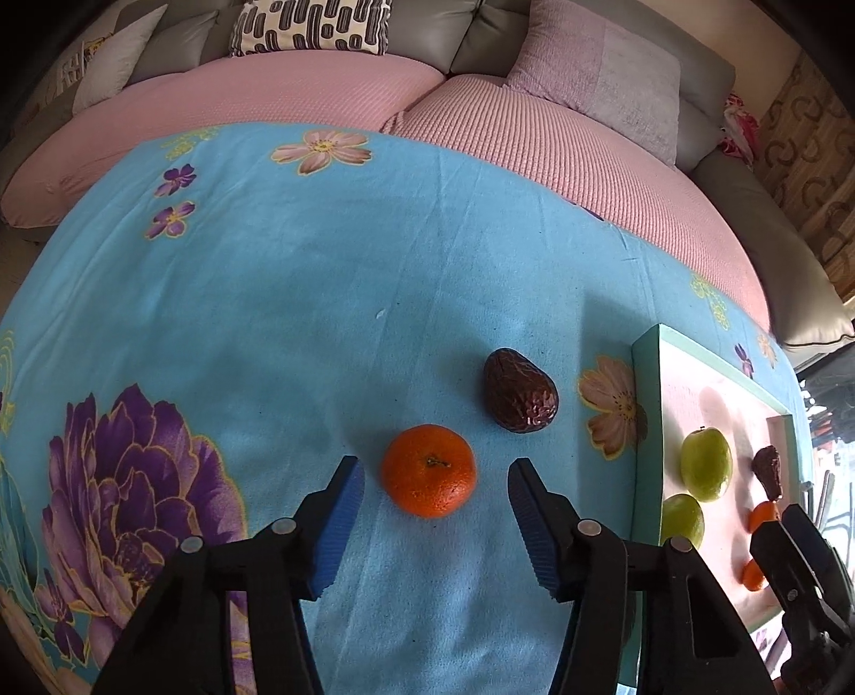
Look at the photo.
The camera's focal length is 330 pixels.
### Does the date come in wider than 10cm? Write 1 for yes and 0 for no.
0

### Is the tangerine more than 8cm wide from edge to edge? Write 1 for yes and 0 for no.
0

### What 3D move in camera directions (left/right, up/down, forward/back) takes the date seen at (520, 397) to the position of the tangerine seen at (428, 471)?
4.0cm to the left, 2.6cm down and 2.3cm back

